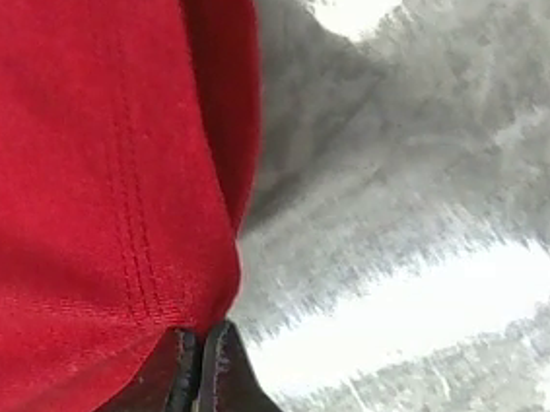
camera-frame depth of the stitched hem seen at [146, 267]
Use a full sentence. From where the picture was taken, the stitched hem seen at [146, 267] is about 8.3 inches away.
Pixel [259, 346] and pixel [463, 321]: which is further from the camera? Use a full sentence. Of pixel [259, 346] and pixel [463, 321], the one sitting further away is pixel [259, 346].
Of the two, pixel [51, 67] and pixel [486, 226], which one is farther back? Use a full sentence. Between pixel [51, 67] and pixel [486, 226], the greater distance from the camera belongs to pixel [51, 67].
